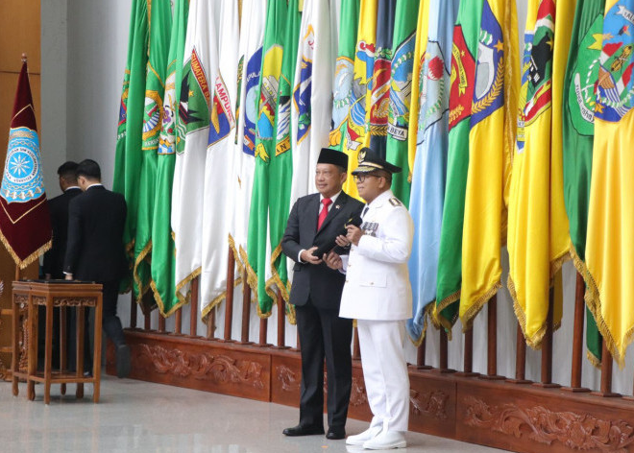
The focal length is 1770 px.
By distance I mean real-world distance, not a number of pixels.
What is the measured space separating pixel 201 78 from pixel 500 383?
4.42 m

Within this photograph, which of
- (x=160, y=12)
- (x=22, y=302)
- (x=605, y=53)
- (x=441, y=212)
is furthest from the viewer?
(x=160, y=12)

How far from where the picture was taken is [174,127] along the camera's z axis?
12803mm

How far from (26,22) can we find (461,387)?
6037 millimetres

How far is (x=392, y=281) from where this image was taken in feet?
27.1

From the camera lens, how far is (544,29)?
842cm

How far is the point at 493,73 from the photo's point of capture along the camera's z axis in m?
8.89

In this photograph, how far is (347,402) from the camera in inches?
350

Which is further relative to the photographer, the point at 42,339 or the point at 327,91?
the point at 42,339

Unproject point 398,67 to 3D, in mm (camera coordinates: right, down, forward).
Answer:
(447, -875, 9733)

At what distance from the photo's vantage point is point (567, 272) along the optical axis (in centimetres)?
883

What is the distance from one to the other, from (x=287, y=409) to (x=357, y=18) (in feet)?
7.87

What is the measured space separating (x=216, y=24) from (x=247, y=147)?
1.63 meters

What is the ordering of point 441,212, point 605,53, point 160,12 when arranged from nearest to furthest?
point 605,53, point 441,212, point 160,12

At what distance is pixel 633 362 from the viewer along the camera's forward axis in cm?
826

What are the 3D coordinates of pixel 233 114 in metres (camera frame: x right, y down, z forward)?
(-0.57, -0.76, 12.04)

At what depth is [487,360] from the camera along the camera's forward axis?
9301 millimetres

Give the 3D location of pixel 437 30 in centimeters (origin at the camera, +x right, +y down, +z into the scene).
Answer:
(64, -104, 937)

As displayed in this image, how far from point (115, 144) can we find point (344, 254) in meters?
6.38

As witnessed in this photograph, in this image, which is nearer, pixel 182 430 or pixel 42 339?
pixel 182 430

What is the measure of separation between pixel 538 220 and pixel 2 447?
2.72 m

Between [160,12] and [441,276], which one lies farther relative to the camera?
[160,12]

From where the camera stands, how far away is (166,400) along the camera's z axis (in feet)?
36.6
